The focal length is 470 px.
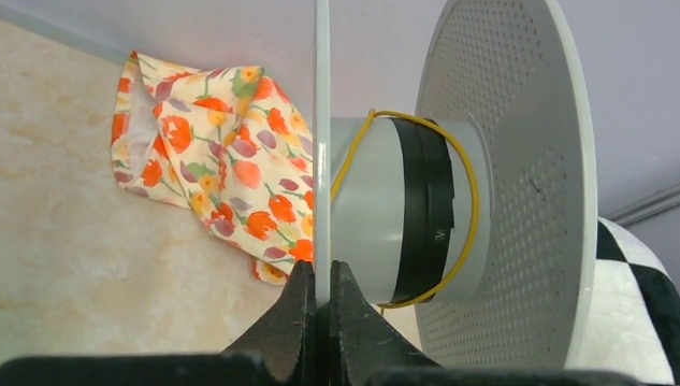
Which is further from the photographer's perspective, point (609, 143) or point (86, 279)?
point (609, 143)

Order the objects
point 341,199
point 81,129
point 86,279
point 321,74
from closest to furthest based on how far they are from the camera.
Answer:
1. point 321,74
2. point 341,199
3. point 86,279
4. point 81,129

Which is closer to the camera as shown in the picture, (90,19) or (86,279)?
(86,279)

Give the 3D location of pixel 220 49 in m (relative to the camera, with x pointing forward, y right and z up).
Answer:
(0.593, -0.152, 0.181)

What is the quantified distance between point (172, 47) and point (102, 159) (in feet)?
0.586

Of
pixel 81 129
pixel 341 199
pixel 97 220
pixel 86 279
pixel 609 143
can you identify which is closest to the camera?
pixel 341 199

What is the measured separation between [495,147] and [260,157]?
14.74 inches

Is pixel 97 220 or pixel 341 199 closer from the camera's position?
pixel 341 199

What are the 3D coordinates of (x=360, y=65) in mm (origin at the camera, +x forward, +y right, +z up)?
(615, 26, 166)

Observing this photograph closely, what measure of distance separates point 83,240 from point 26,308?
0.081 m

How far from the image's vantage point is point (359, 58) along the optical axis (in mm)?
606

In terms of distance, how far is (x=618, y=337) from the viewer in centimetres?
54.0

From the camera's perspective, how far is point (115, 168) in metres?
0.501

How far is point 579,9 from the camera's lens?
1.801 ft

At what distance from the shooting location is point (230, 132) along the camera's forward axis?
0.528 m

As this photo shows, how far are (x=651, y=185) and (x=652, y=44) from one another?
0.340 m

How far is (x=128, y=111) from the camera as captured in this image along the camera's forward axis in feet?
1.773

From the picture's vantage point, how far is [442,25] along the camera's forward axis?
0.216 meters

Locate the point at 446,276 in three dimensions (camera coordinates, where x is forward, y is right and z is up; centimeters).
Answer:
(17.5, 4.0, -3.2)

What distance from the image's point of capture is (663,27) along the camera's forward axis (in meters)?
0.568

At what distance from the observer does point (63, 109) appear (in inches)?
19.91

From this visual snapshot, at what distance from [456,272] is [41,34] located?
0.580 m

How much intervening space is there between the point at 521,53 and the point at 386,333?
0.334ft
